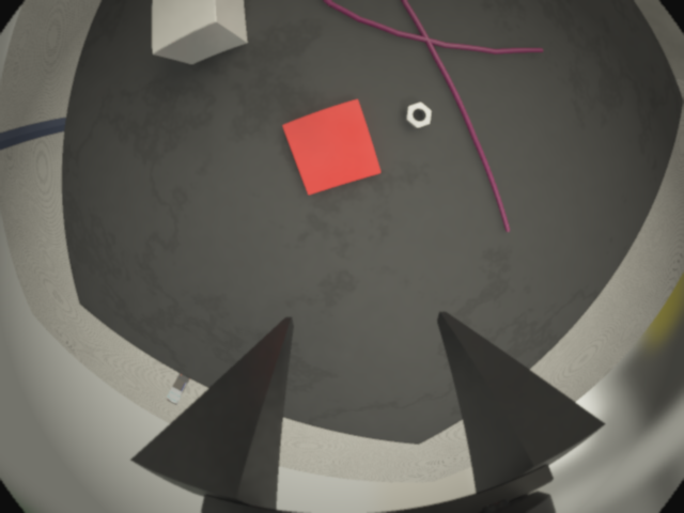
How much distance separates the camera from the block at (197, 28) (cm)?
9 centimetres
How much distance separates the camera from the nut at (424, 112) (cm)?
15 centimetres
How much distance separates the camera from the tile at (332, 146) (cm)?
17 centimetres
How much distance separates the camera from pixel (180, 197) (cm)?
19 centimetres
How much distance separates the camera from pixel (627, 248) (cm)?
19 centimetres
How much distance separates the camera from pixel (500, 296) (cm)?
23 centimetres
